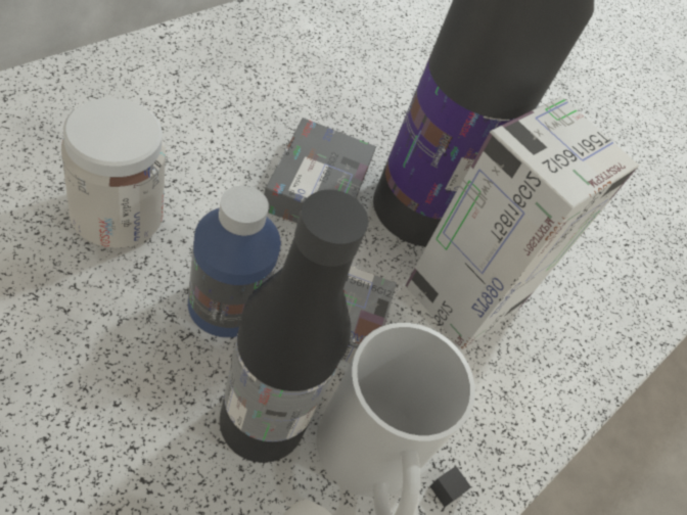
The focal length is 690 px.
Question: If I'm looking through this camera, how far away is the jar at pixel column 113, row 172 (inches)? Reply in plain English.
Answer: From the lens, the jar at pixel column 113, row 172 is about 18.3 inches away.

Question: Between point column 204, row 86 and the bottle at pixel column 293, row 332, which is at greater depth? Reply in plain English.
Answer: From the camera's viewpoint, the farther of point column 204, row 86 and the bottle at pixel column 293, row 332 is point column 204, row 86.

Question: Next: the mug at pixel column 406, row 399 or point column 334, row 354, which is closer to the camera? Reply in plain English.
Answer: Of the mug at pixel column 406, row 399 and point column 334, row 354, the lower depth value goes to point column 334, row 354.

